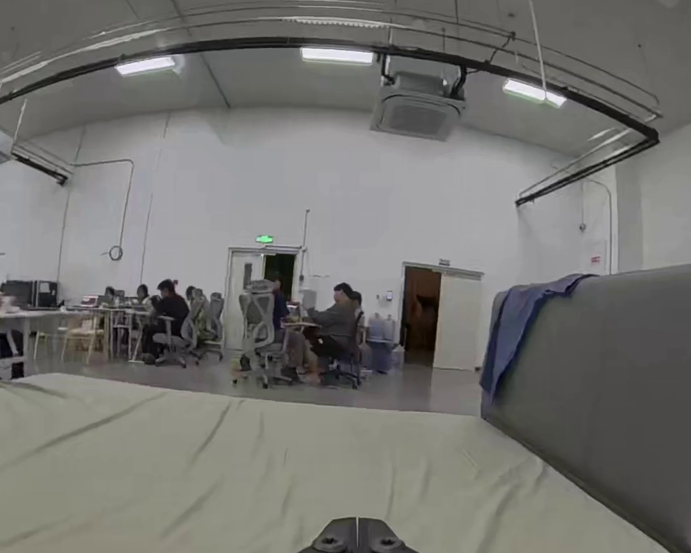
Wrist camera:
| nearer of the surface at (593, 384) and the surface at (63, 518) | the surface at (63, 518) |
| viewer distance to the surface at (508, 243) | 750 cm |
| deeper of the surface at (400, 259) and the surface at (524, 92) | the surface at (400, 259) |
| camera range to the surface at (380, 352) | 613 cm |
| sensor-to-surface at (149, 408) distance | 103 cm |
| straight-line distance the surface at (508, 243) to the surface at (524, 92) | 321 cm |
